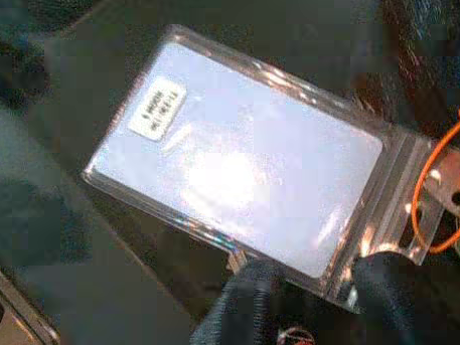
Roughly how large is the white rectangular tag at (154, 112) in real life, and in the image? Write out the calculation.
Actual size ≈ 2.1 cm
Endpoints: (143, 135), (172, 81)
Apparent size = sqrt((172 - 143)^2 + (135 - 81)^2) = 61 px
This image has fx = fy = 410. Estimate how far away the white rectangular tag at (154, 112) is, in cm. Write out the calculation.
Distance = focal length * actual size / apparent size = 410 * 2.1 / 61 = 14.1 cm
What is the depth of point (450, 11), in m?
0.148
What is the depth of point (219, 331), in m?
0.070
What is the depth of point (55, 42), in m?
0.150
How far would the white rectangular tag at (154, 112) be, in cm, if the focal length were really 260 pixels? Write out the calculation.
Distance = focal length * actual size / apparent size = 260 * 2.1 / 61 = 9.0 cm
